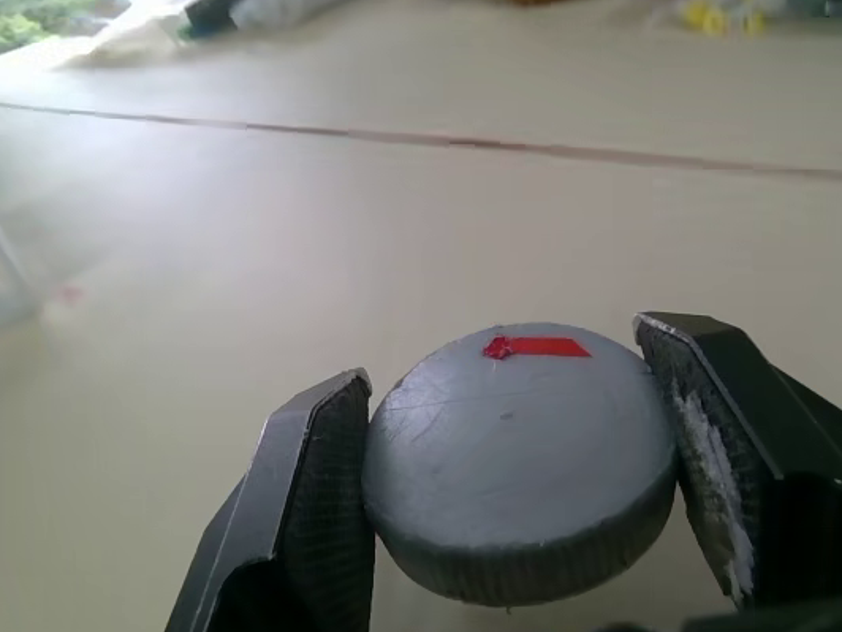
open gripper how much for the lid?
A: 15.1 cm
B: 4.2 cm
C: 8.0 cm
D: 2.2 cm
B
